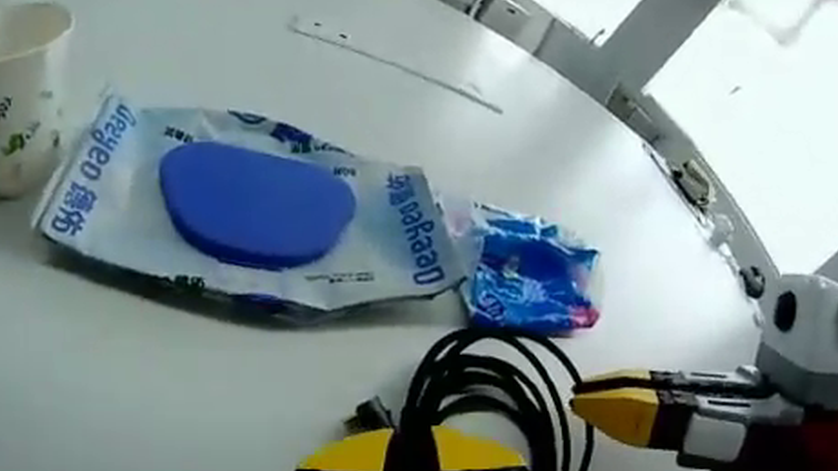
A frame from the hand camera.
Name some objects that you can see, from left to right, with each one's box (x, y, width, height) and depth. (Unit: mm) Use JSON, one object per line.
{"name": "white wet wipes package", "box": [33, 96, 431, 222], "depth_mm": 132}
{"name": "small blue tissue packet", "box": [444, 202, 156, 133], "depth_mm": 265}

